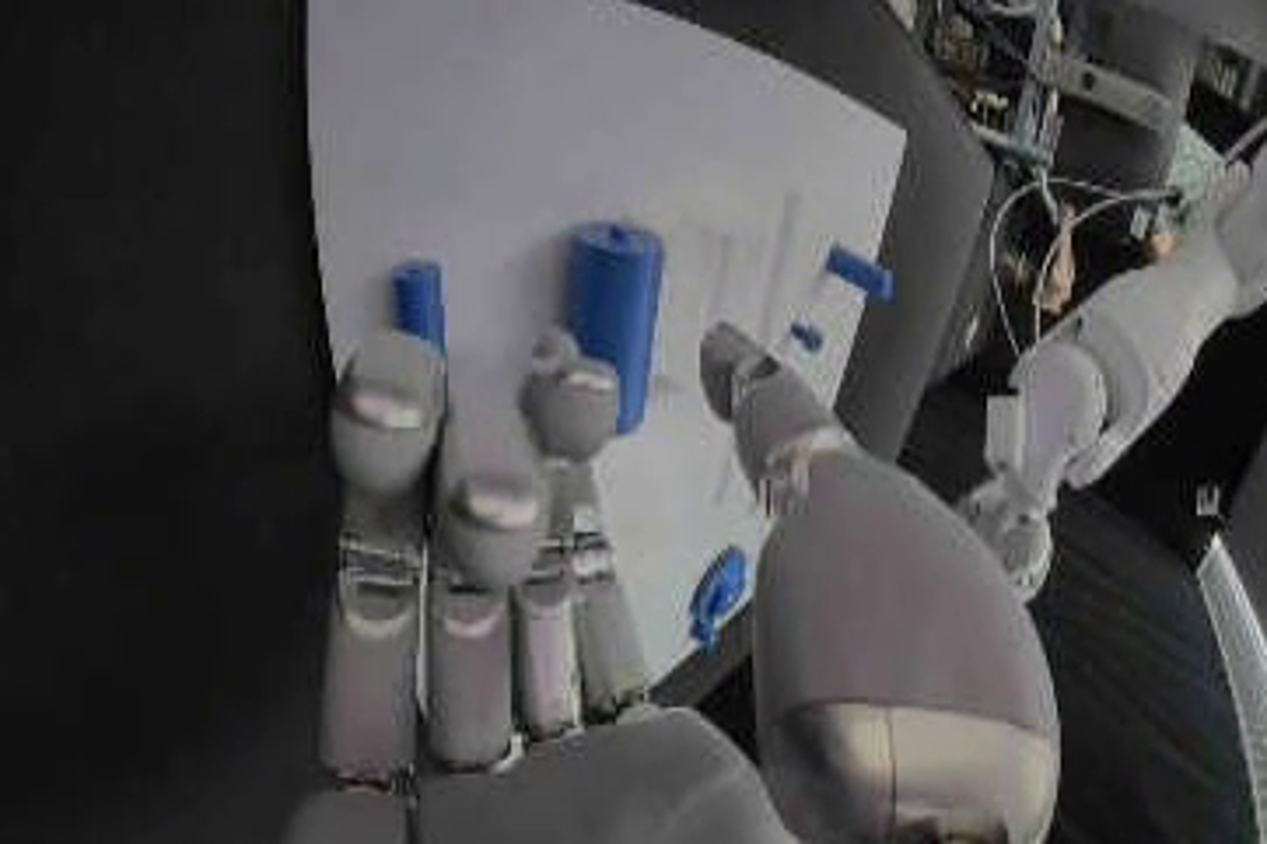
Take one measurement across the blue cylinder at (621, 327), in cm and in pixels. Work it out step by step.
Physical size ≈ 2.8 cm
Edge pixels: (570, 321), (653, 331)
Size in pixels = √((653 − 570)² + (331 − 321)²) = 84 px
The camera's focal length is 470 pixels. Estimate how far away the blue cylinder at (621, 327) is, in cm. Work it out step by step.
Distance = focal length × physical size / size in pixels = 470 × 2.8 / 84 = 15.7 cm
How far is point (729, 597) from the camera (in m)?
0.379
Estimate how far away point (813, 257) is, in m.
0.273
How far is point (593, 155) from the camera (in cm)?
15.1
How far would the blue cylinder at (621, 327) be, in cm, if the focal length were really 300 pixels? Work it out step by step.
Distance = focal length × physical size / size in pixels = 300 × 2.8 / 84 = 10.0 cm
